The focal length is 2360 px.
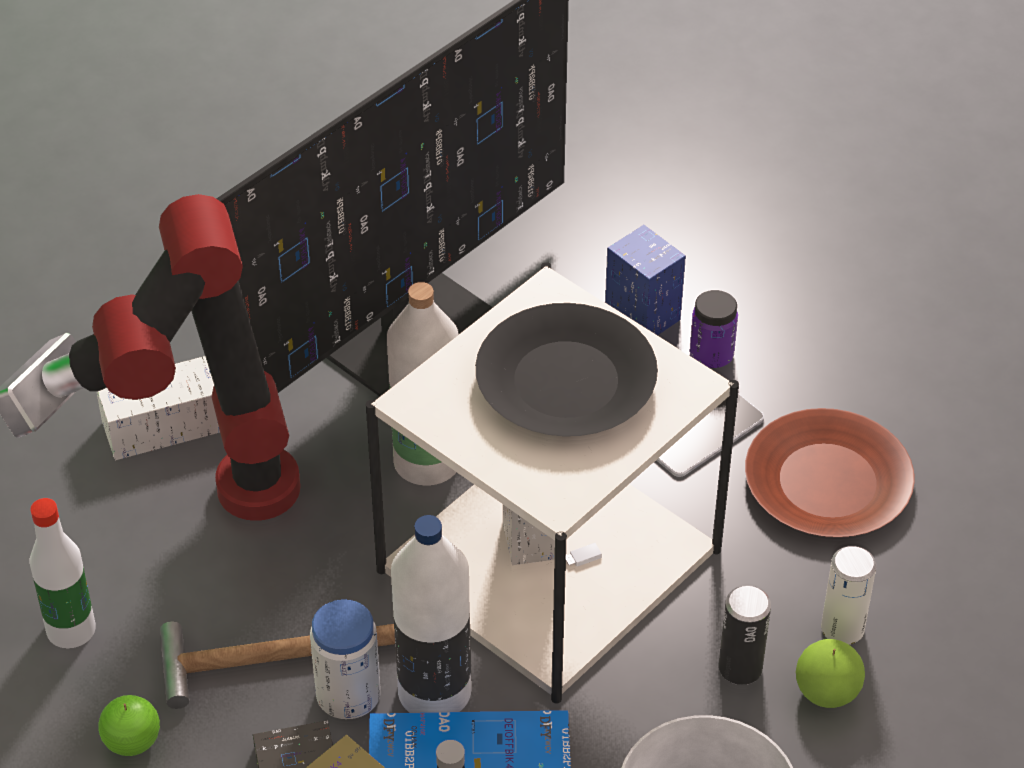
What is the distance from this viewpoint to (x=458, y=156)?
306.2cm

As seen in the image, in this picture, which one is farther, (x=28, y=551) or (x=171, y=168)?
(x=171, y=168)

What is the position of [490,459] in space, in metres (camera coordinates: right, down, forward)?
(-0.024, 0.085, 2.659)

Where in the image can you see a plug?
(584,555)

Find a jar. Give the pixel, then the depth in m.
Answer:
[345,659], 2.699 m

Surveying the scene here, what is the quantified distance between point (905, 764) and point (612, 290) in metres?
0.796

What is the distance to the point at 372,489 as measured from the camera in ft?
9.256

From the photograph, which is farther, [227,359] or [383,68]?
[383,68]

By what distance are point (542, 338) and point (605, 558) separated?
12.81 inches

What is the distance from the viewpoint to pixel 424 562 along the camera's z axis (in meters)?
2.606

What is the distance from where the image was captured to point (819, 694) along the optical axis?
2.763 metres

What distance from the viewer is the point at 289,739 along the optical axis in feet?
8.992

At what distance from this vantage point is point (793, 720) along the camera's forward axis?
2.793 meters

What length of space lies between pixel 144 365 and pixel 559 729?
25.24 inches

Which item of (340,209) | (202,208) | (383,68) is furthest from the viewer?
(383,68)

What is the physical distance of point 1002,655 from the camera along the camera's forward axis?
285.7 cm

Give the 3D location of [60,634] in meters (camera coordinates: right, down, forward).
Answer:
(-0.544, 0.302, 2.842)

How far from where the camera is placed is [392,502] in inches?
118.83

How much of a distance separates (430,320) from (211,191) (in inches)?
26.94
